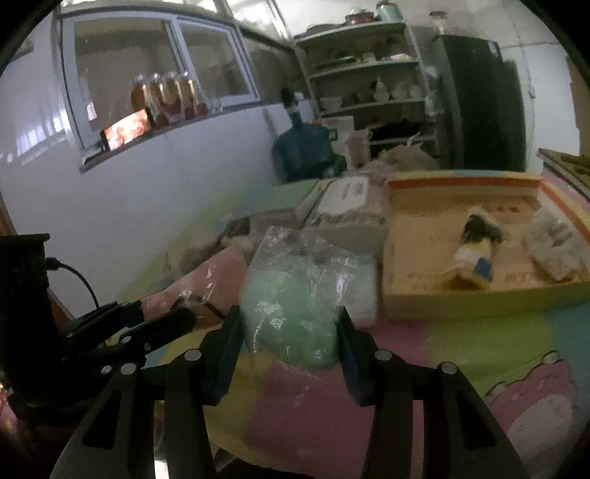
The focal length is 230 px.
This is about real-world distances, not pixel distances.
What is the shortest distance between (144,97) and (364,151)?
1.261 metres

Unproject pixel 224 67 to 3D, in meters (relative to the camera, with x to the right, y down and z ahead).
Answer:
(-0.328, -0.905, 0.810)

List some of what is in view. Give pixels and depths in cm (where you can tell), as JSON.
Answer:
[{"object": "clear bag", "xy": [291, 317]}, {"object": "small toy", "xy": [475, 254], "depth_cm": 14.5}, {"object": "orange-rimmed cardboard tray", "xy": [461, 299], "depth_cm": 12.8}]

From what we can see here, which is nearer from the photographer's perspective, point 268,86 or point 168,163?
point 168,163

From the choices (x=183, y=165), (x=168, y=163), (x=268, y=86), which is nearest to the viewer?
(x=168, y=163)

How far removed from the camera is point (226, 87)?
0.849 m

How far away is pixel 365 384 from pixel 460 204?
1.010ft

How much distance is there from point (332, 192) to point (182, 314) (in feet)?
0.693

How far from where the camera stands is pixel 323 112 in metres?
1.656

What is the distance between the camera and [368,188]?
24.7 cm

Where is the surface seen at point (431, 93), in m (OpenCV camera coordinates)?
(1.105, -1.237, 1.192)

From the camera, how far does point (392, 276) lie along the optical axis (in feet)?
0.657

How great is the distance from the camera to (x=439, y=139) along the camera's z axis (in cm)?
148.5

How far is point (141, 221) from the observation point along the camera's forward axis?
0.426 meters

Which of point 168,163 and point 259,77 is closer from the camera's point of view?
point 168,163

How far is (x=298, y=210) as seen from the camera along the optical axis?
0.810 feet

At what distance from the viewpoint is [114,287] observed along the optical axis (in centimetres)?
35.3

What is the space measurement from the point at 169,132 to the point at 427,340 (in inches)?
26.37
